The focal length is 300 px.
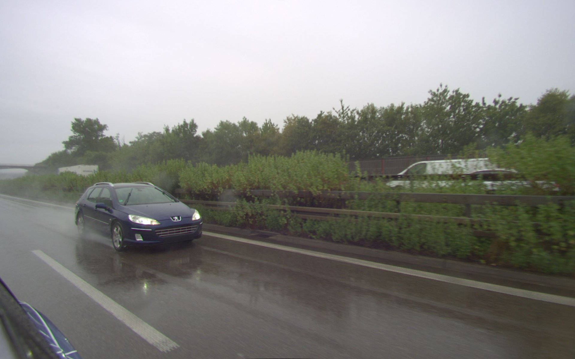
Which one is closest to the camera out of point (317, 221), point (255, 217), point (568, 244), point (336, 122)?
point (568, 244)

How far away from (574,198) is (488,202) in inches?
43.2

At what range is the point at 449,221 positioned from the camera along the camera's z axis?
5.44 metres

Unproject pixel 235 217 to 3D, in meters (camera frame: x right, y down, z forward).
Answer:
(-1.49, 1.18, 9.44)

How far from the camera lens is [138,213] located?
26.4 feet

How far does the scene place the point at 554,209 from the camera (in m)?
4.78

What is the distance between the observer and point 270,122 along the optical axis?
45.6 m

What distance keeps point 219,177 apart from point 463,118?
22.9 m

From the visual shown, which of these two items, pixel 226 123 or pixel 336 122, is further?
pixel 226 123

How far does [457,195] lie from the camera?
5.64m

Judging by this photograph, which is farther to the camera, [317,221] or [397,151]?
[397,151]

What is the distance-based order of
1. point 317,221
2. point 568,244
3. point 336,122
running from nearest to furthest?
1. point 568,244
2. point 317,221
3. point 336,122

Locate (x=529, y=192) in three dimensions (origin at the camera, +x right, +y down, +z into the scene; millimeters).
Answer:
(4597, 262, 5587)

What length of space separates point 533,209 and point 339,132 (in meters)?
27.0

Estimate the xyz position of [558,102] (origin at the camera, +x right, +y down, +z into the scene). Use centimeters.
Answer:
(1973, -530, 2143)

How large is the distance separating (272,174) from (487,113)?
25.4m

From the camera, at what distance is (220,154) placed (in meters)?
45.6

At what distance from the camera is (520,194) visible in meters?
5.86

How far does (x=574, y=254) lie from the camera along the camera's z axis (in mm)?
4370

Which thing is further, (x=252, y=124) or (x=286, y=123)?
(x=252, y=124)

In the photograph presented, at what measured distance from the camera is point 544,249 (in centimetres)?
451

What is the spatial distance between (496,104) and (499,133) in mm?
3448

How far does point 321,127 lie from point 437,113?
11.6 metres
